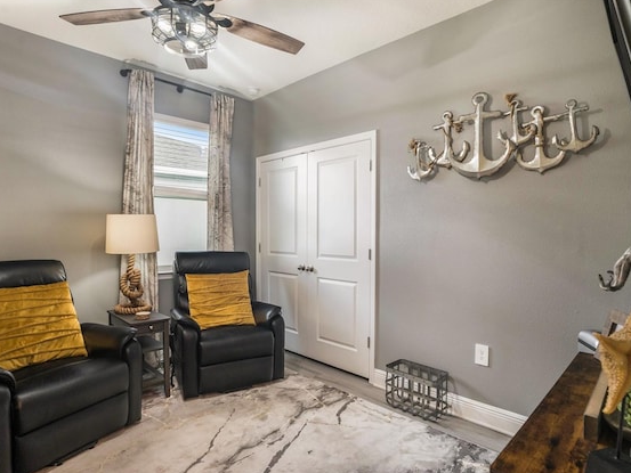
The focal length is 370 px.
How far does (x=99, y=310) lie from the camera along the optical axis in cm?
324

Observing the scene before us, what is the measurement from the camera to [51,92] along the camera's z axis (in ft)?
9.85

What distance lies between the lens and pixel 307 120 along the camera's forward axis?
368 cm

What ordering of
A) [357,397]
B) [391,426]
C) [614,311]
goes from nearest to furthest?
[614,311] → [391,426] → [357,397]

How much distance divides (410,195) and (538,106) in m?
1.00

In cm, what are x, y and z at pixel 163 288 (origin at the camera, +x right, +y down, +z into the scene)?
(-147, 51, 365)

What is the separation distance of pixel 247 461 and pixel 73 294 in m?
2.06

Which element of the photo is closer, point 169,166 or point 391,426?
point 391,426

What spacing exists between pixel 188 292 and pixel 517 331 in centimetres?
246

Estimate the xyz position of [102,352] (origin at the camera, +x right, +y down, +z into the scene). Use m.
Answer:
(-1.37, 0.75, 2.42)

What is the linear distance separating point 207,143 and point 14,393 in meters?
2.78

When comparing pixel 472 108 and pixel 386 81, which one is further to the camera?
pixel 386 81

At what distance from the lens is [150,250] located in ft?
9.79

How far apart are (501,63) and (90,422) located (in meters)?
3.28

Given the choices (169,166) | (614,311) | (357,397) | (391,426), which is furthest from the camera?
(169,166)

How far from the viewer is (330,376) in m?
3.27

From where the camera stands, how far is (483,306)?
8.00 ft

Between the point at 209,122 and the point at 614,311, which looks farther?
the point at 209,122

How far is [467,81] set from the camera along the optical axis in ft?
8.23

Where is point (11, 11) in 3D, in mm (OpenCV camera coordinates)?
(-2088, -1548, 2617)

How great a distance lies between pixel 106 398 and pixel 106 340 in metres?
0.37

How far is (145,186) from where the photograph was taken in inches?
134

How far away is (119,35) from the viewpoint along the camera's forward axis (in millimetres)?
2932
